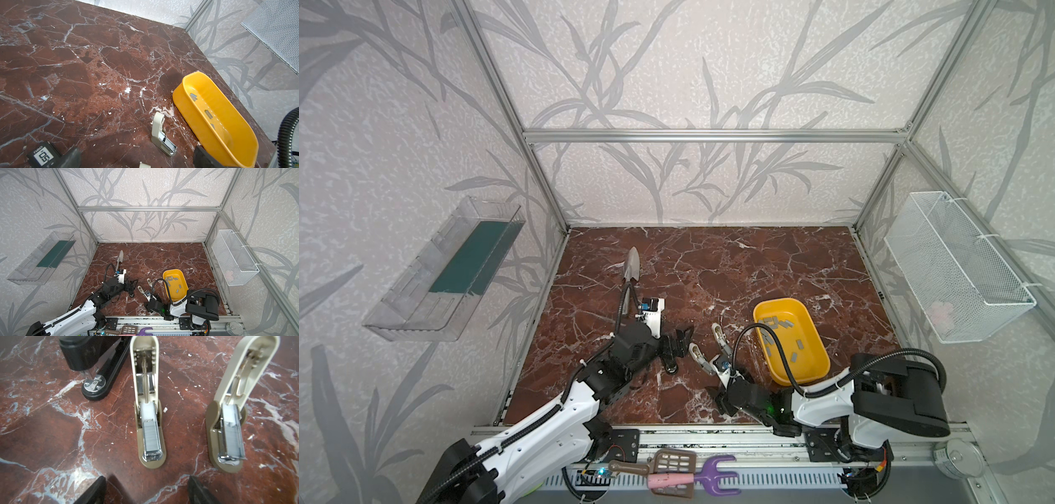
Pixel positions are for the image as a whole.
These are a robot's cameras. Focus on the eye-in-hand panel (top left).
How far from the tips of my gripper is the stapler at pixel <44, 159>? ~13.2cm
